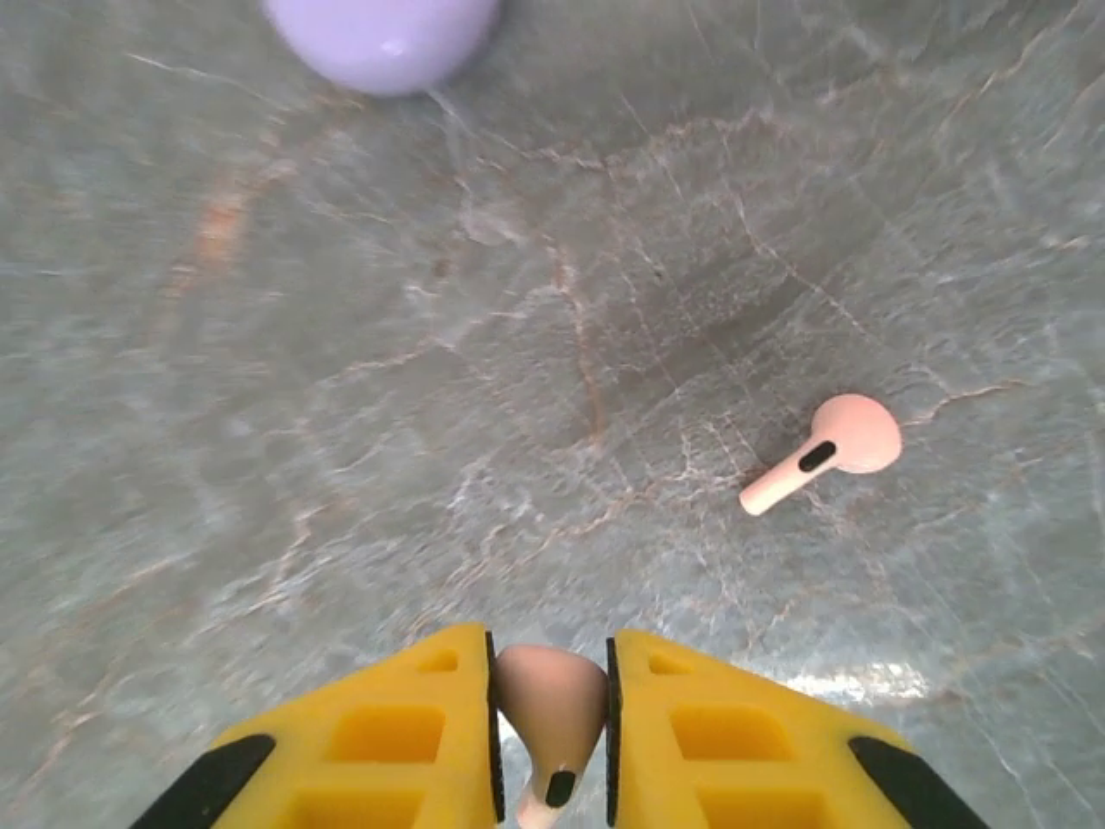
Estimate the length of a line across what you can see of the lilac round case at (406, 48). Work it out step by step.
Physical size ≈ 3.7 cm
Endpoints: (292, 48), (479, 48)
Size in pixels = 479 - 292 = 187 px
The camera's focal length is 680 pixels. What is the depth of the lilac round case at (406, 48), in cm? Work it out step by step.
Distance = focal length × physical size / size in pixels = 680 × 3.7 / 187 = 13.5 cm
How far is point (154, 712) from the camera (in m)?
0.19
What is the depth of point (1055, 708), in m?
0.13
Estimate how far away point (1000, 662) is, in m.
0.14
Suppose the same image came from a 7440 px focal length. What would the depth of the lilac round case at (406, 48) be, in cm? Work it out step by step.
Distance = focal length × physical size / size in pixels = 7440 × 3.7 / 187 = 147.2 cm
